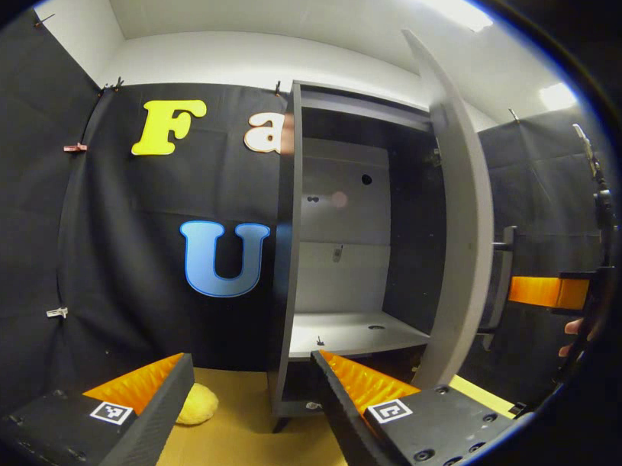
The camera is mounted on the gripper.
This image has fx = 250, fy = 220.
**Which of the surface at (372, 73) and the surface at (55, 209) is the camera farther from?**
the surface at (372, 73)

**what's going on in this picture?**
a gripper with orange fingers is in front of a tall, open grey cabinet, with colourful letters on a black curtain beside it.

**What's the length of the vector from the surface at (394, 122) to the cabinet at (343, 329)? In meters, please.**
0.610 metres

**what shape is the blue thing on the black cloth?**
it's shaped like the letter u.

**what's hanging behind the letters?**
black cloth

**What's the spatial distance between the surface at (372, 73) and the surface at (271, 425)? In meters, please.**
1.949 metres

**What's the z-distance of the cabinet at (343, 329) from the camera? In meters, please.**
0.593 metres

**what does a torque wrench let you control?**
how tightly a bolt is turned

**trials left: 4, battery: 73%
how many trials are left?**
4 trials

